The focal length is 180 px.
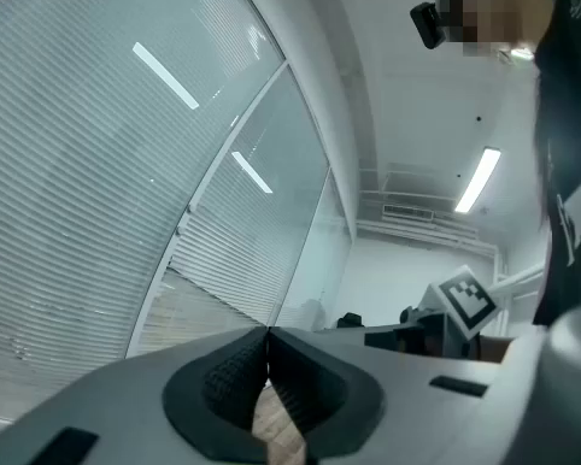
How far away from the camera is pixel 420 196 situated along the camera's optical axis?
3.21 meters

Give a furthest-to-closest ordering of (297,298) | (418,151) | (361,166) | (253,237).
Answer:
(361,166), (418,151), (297,298), (253,237)

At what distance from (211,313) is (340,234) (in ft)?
7.92

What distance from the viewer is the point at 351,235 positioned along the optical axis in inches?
141.82

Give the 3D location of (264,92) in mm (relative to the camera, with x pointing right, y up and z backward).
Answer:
(-145, 931, -1022)

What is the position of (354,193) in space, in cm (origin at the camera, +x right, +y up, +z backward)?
(122.7, 73.7, -337.9)

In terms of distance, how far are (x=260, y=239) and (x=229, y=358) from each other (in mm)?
1181

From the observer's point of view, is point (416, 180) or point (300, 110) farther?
point (416, 180)

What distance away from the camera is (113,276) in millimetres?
483

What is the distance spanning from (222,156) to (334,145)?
1.72 meters

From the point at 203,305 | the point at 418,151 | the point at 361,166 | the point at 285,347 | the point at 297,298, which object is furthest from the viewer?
the point at 361,166

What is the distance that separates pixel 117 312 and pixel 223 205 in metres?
0.71

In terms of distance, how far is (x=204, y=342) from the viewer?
7.4 cm

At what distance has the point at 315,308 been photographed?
2.45 metres

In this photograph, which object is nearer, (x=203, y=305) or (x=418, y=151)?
(x=203, y=305)

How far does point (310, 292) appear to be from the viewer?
217.3 cm

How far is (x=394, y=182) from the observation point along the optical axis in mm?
3297

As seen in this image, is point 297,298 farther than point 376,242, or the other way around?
point 376,242

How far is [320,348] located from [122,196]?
0.76 metres

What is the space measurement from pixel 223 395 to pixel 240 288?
1.14 meters

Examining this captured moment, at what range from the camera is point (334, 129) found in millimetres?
2105

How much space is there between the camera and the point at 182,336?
770 mm

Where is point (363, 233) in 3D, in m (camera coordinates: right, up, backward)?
(1.566, -0.012, -3.844)
